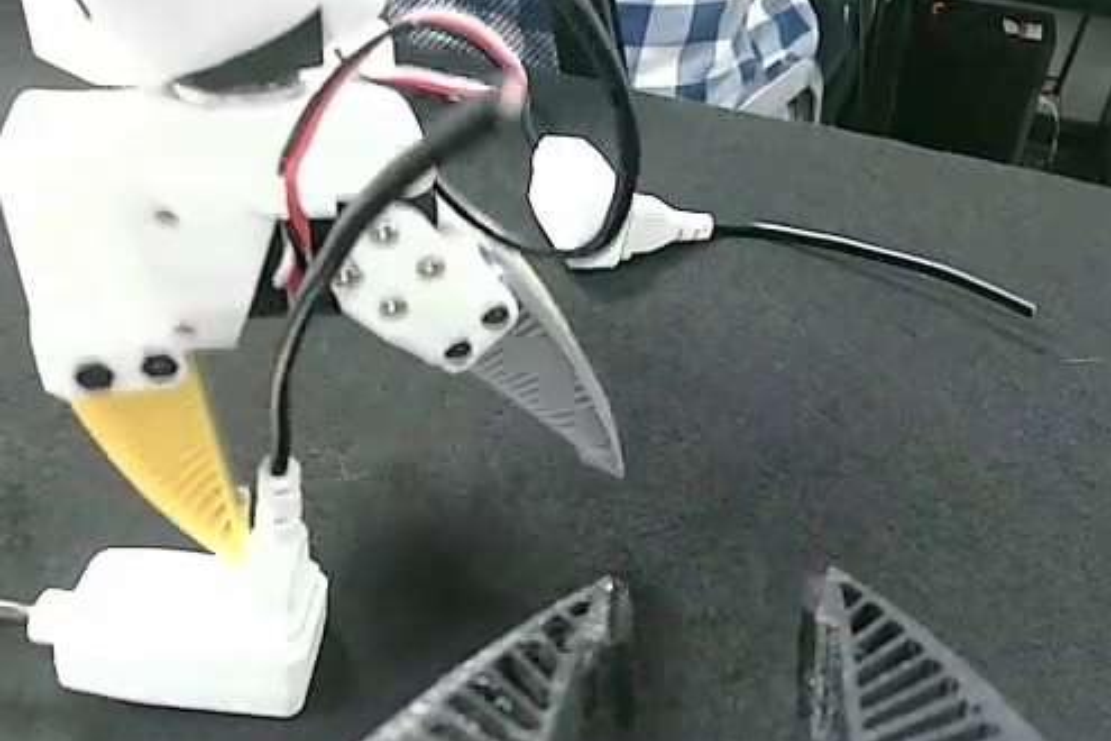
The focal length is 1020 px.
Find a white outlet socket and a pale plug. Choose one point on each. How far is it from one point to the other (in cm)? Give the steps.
White outlet socket: at (169, 629), depth ~ 20.8 cm
Pale plug: at (274, 508), depth ~ 20.7 cm
Offset in the image plane ~ 3.3 cm
Depth offset = 20.8 - 20.7 = 0.1 cm
Straight-line distance = sqrt(offset in the image plane**2 + depth offset**2) = sqrt(3.3**2 + 0.1**2) = 3.3 cm
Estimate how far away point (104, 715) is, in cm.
21.6
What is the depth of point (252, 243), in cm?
17.1
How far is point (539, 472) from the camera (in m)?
0.272
